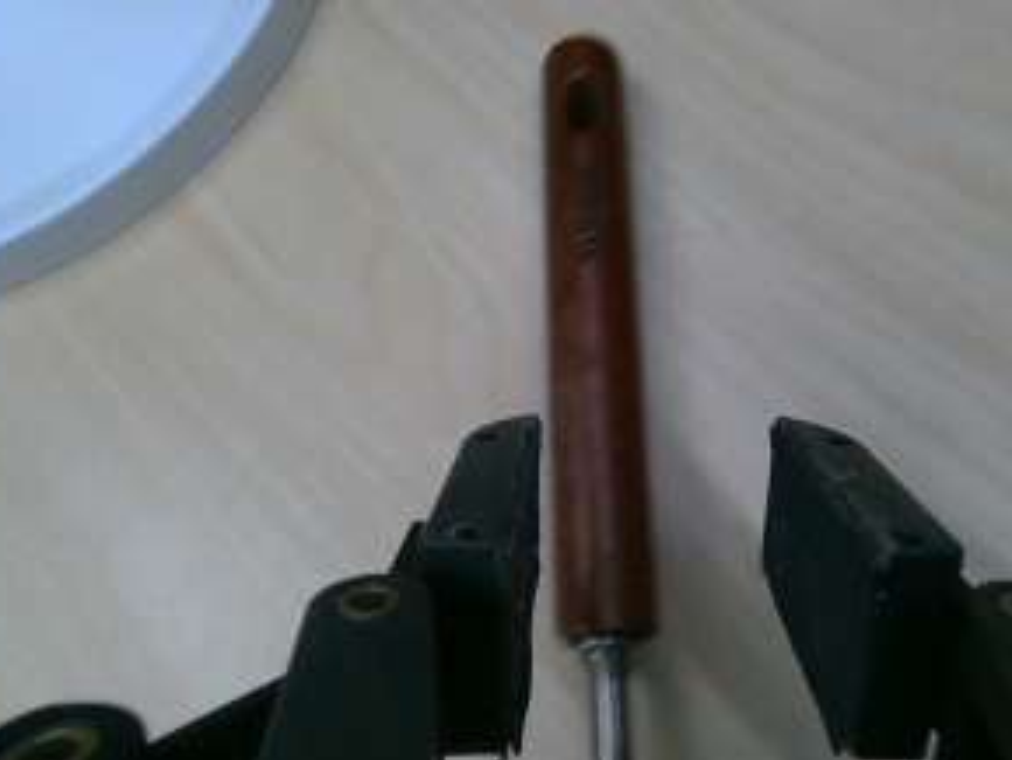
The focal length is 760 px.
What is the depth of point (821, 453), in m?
0.088
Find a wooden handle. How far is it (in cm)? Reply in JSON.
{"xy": [593, 351], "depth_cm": 13.8}
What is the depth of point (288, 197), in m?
0.176
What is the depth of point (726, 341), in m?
0.153
